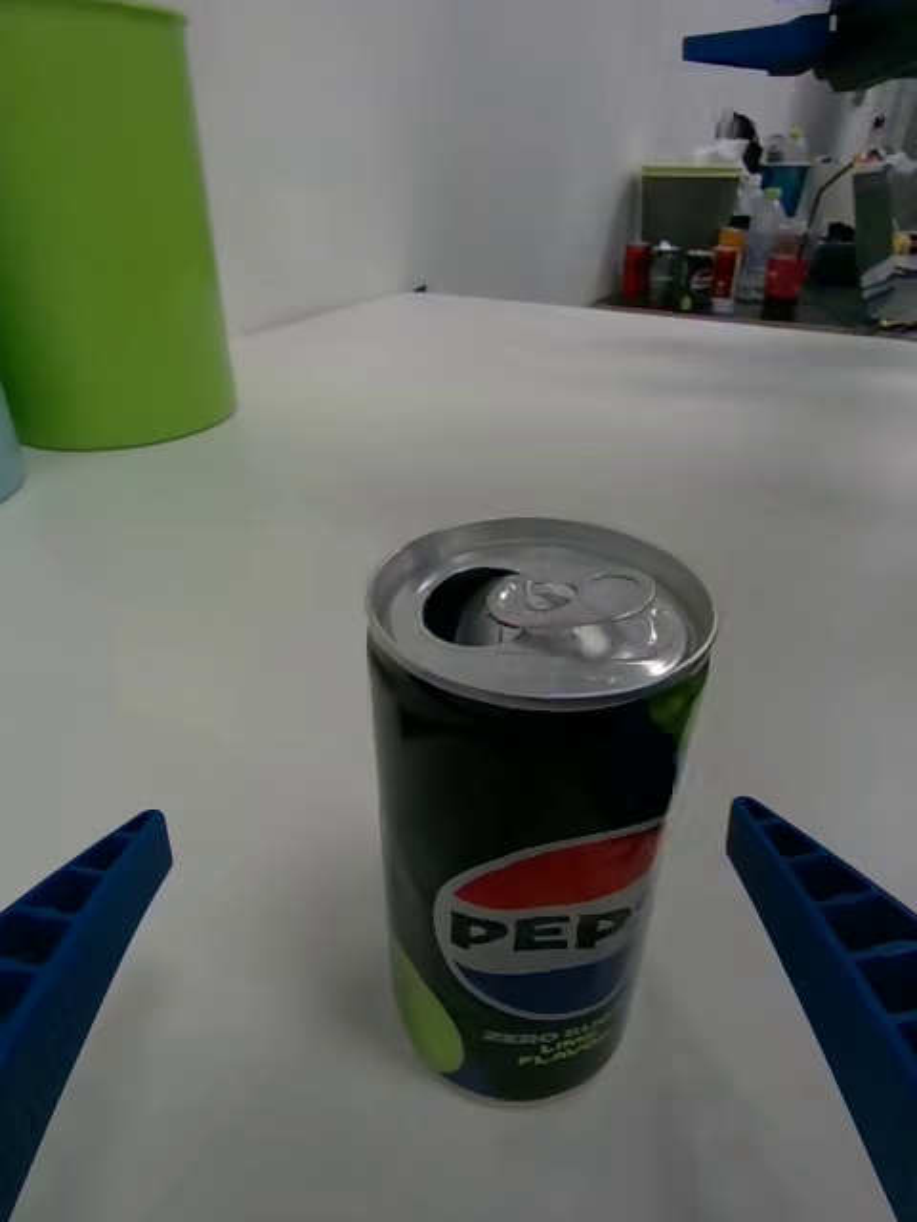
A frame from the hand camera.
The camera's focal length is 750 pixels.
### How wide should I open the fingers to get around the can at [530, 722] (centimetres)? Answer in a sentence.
Edge to edge, the can at [530, 722] spans 4.5 cm.

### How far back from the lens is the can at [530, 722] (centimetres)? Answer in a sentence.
Looking through the camera, the can at [530, 722] is about 9.6 cm away.

